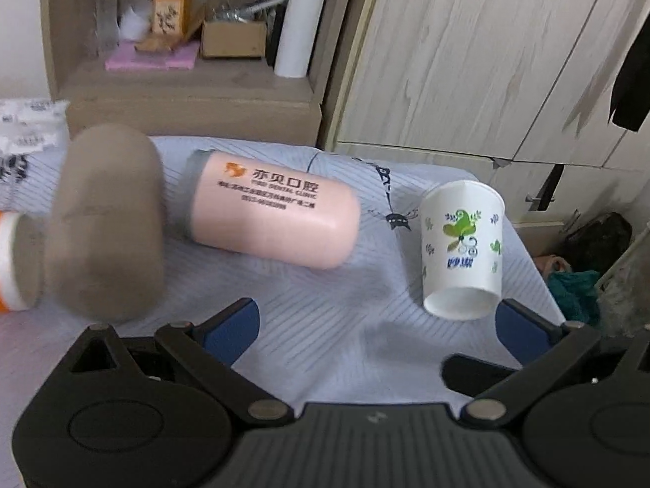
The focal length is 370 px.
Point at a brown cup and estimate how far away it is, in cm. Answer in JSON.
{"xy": [105, 226], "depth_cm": 14.7}
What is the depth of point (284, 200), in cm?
21.6
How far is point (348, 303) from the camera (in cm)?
24.1
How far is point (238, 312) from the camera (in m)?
0.125
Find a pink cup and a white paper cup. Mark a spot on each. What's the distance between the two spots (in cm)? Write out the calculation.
Pink cup: at (276, 212), depth ≈ 21.4 cm
White paper cup: at (461, 251), depth ≈ 23.6 cm
Offset in the image plane ≈ 11.7 cm
Depth offset = 23.6 - 21.4 = 2.2 cm
Straight-line distance = √(offset in the image plane² + depth offset²) = √(11.7² + 2.2²) = 11.9 cm
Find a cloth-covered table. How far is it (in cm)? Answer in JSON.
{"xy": [330, 306], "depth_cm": 23.6}
